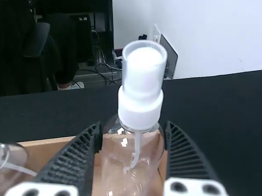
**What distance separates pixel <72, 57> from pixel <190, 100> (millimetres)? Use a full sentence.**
A straight line from pixel <72, 57> to pixel <190, 100> would be 753 millimetres long.

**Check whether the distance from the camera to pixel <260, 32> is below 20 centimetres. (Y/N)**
N

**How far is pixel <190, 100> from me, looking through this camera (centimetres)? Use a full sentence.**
The camera sees pixel <190, 100> at a depth of 28.2 centimetres.

